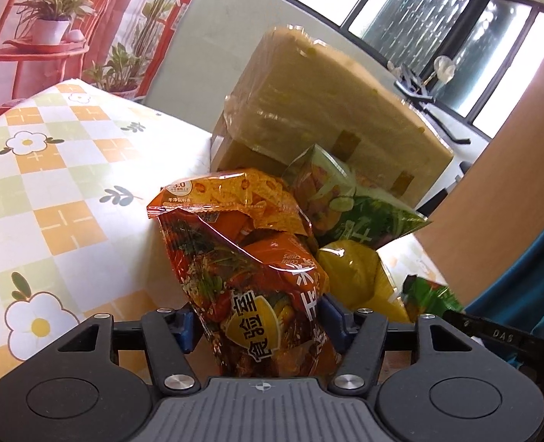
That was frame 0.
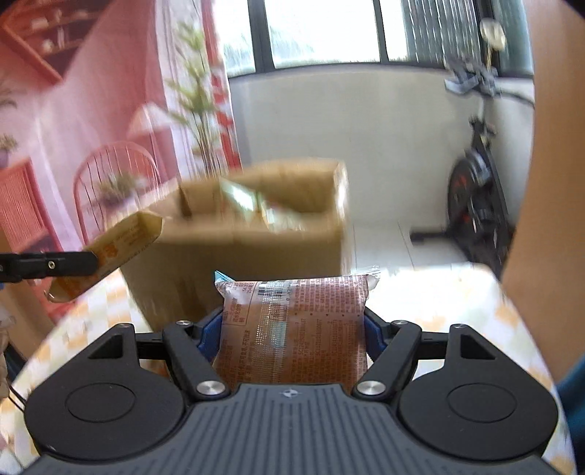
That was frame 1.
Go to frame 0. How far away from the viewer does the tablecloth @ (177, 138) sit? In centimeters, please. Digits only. 39.7
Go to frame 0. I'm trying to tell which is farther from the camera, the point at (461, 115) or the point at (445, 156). point at (461, 115)
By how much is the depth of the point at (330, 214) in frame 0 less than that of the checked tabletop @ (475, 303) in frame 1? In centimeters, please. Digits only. 15.0
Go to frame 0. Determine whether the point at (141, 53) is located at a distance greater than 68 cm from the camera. yes
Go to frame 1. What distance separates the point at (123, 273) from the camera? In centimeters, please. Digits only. 32.3
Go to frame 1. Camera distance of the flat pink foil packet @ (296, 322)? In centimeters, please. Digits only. 11.9
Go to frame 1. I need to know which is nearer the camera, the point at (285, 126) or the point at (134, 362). point at (134, 362)
